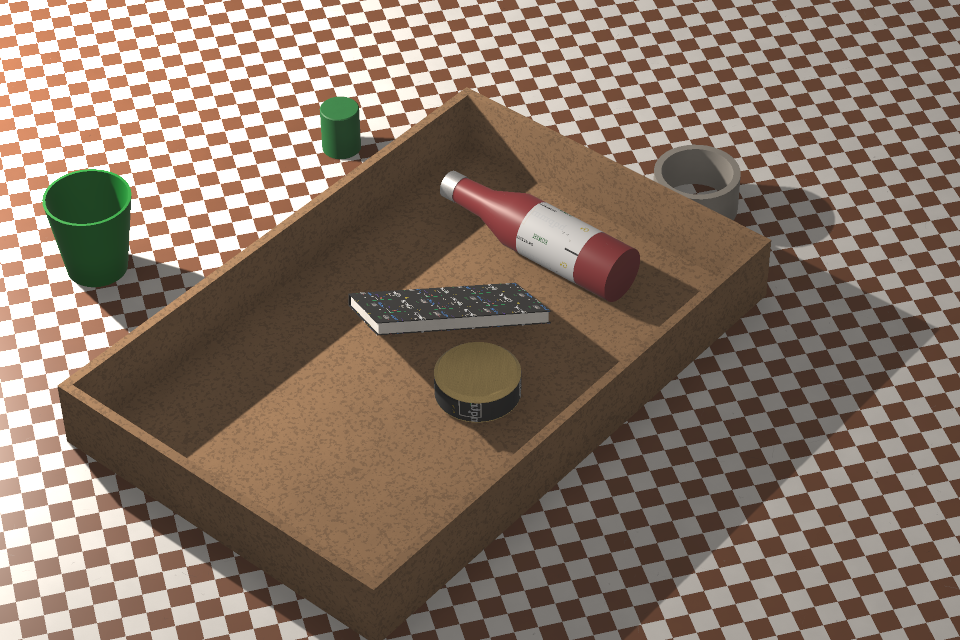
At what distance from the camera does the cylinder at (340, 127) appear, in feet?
about 9 ft
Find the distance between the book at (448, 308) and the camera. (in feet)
about 8 ft
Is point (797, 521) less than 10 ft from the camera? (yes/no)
yes
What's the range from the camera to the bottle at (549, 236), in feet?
about 8 ft
